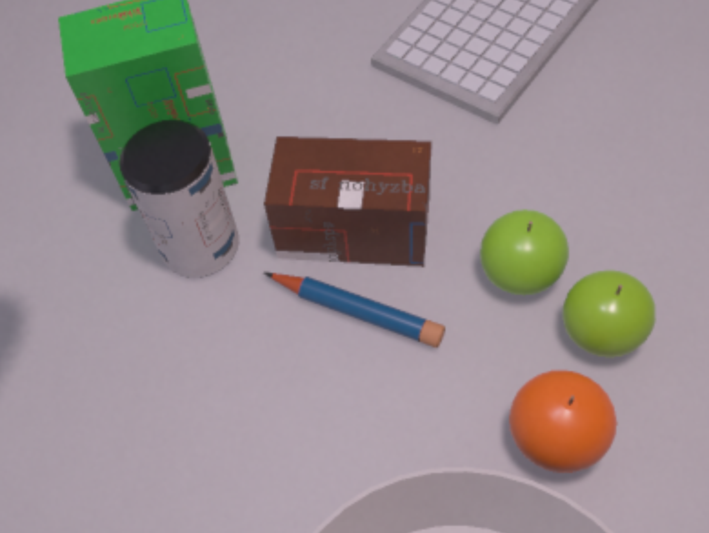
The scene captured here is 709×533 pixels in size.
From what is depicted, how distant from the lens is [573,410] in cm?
53.6

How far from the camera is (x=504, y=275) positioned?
2.018 feet

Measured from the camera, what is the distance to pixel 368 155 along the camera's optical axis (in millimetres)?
630

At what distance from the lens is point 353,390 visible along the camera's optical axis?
2.023 ft

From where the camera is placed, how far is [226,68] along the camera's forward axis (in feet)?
2.595

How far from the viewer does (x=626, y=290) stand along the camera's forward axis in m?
0.584

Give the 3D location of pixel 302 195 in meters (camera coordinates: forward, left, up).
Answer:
(0.614, 0.038, 0.052)

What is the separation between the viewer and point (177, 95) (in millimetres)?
616

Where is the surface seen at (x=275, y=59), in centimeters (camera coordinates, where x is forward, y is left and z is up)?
(79.3, 7.4, 19.3)

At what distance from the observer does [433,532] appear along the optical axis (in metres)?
0.557

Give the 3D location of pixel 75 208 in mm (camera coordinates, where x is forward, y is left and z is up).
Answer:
(718, 243, 51)

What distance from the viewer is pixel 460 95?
73.7 cm
